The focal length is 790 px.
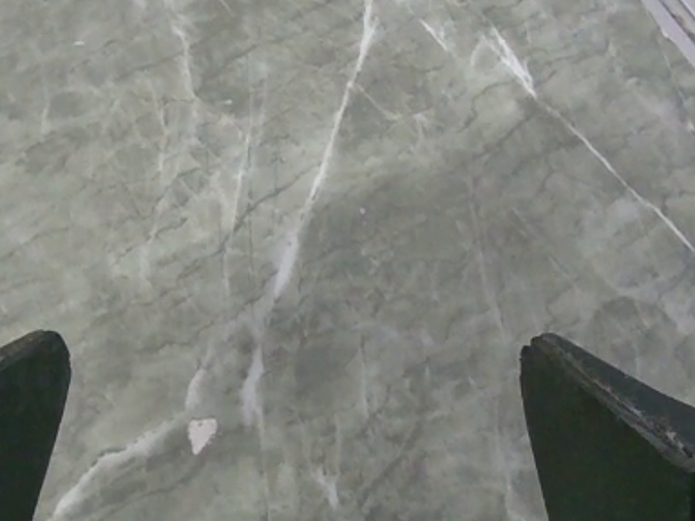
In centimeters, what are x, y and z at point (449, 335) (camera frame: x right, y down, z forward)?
(2.9, 2.1, 22.3)

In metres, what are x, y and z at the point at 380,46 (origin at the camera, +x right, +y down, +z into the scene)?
(0.011, -0.074, 0.272)

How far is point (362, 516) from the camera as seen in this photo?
19.9 cm

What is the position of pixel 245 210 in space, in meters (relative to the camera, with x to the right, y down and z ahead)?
(-0.031, -0.015, 0.239)

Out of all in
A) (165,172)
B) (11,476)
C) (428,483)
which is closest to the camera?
(11,476)

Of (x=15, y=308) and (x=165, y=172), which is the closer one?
(x=15, y=308)

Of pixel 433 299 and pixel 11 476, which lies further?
pixel 433 299

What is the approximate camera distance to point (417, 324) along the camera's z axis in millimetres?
224

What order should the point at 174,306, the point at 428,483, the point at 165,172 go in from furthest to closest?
1. the point at 165,172
2. the point at 174,306
3. the point at 428,483

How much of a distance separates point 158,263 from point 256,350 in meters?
0.04

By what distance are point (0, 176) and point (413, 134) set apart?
13.1 cm

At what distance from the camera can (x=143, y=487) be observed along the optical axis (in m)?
0.20

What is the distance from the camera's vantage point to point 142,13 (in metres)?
0.28

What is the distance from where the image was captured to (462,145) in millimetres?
254

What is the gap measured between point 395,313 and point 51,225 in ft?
0.35

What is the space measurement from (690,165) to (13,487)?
21.9 cm

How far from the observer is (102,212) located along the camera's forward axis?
0.780ft

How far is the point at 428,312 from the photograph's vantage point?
0.741 feet

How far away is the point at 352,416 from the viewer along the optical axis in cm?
21.0

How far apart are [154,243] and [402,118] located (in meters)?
0.09

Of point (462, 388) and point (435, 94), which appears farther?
point (435, 94)

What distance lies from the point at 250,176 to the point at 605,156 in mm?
114

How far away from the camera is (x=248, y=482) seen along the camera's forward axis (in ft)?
0.66
